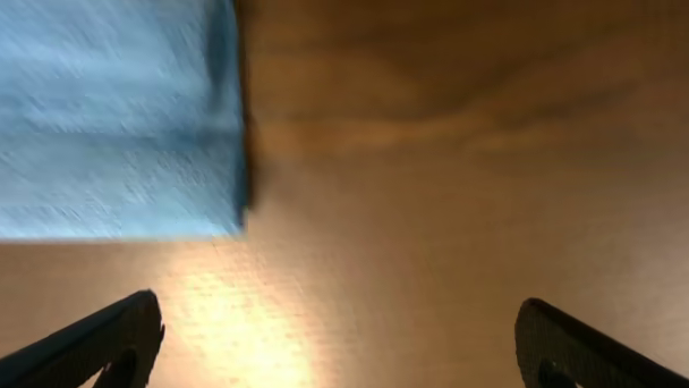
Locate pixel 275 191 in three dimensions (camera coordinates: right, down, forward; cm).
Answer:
(-3.1, -0.1, 16.6)

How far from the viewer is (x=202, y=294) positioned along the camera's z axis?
0.175 metres

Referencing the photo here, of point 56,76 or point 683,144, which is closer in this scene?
point 56,76

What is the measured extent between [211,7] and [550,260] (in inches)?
7.31

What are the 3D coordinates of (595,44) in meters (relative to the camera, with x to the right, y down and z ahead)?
(0.107, -0.064, 0.157)

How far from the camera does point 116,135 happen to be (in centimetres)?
14.9

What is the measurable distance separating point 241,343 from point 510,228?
5.57 inches

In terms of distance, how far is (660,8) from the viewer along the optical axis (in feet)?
0.508

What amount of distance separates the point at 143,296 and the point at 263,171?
3.34 inches

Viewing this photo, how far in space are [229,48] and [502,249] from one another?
5.97 inches

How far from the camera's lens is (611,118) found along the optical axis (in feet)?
0.539

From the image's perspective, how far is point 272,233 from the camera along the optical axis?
0.170 metres

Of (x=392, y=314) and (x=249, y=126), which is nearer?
(x=249, y=126)

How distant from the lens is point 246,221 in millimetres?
168

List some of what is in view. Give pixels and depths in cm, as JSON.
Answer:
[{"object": "cloth", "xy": [101, 112], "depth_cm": 14.8}]

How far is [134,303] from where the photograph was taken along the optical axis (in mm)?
83

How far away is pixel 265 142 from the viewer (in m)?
0.161
